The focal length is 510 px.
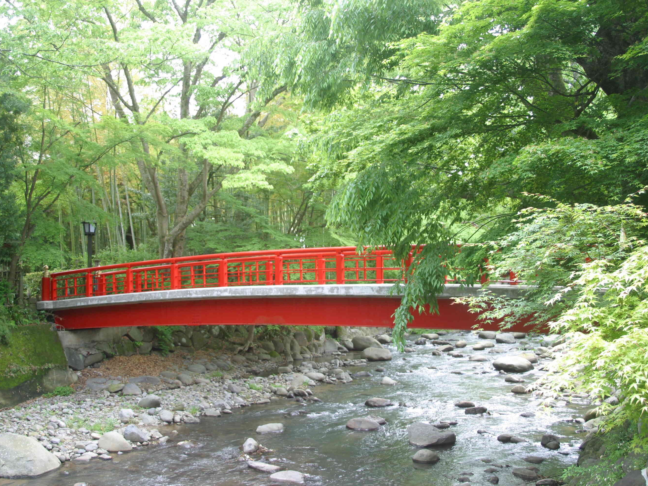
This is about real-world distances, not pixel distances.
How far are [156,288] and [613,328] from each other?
10681 mm

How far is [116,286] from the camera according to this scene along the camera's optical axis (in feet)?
44.0

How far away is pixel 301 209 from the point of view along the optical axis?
1898 centimetres

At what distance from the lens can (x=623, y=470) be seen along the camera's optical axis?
5.91 m

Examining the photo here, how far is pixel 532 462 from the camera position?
822 centimetres

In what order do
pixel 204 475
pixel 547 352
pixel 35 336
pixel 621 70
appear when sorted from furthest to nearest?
pixel 35 336
pixel 204 475
pixel 621 70
pixel 547 352

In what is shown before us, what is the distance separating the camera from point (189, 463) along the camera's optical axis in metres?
8.61

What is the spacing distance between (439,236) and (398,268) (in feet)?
3.33

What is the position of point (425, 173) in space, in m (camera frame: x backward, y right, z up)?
(-7.40, 1.46, 1.01)

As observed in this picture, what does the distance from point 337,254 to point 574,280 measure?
15.4 feet

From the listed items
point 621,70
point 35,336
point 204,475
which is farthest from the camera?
point 35,336

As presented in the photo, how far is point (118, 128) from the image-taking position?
42.7 feet

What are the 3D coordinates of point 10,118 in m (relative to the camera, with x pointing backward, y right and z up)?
(-11.98, -7.43, 2.96)

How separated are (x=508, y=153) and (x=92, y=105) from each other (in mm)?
18222

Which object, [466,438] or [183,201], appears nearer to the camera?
[466,438]

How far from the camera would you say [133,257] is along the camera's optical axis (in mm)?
17712

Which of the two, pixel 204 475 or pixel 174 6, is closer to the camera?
pixel 204 475

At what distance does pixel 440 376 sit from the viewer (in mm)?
14748

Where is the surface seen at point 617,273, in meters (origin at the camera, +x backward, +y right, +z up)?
(-4.22, 2.41, -0.25)

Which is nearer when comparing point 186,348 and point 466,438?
point 466,438

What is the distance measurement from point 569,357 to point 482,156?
4555 millimetres

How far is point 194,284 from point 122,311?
8.69ft

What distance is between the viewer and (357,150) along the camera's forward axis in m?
7.04
